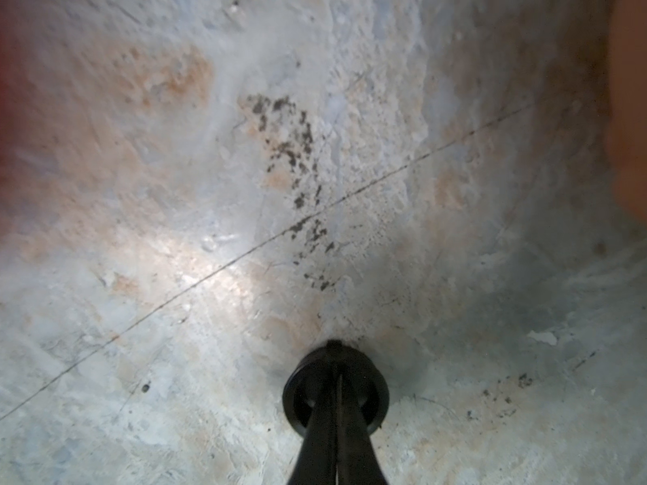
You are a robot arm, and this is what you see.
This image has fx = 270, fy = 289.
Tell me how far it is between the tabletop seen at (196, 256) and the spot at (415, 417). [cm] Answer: 9.6 centimeters
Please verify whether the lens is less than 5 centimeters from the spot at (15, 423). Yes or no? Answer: No
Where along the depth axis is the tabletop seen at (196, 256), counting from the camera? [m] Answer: 0.087 meters
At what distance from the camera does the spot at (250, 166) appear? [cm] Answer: 7.9 centimeters
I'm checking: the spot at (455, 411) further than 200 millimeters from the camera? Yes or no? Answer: No
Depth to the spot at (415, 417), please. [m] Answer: 0.104 meters
